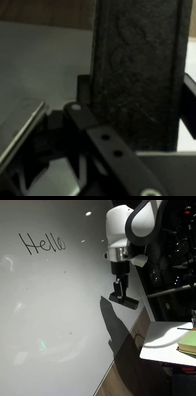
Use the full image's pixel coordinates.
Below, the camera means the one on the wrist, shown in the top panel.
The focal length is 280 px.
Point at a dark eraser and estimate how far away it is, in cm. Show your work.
Position in the image: (143, 47)
Endpoints: (92, 53), (185, 63)
Apparent size = √((185 - 92)² + (63 - 53)²) = 94 px
Physical size ≈ 4.9 cm
Depth = focal length · physical size / apparent size = 280 · 4.9 / 94 = 14.6 cm
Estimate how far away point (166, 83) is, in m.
0.147
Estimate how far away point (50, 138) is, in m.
0.115
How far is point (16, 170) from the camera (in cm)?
9.2
